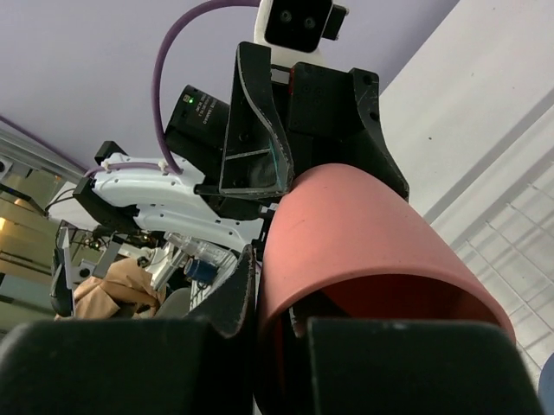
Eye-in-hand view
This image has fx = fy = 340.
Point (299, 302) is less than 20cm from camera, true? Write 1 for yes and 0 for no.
1

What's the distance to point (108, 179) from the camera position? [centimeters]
about 44.0cm

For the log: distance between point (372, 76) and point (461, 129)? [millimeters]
about 312mm

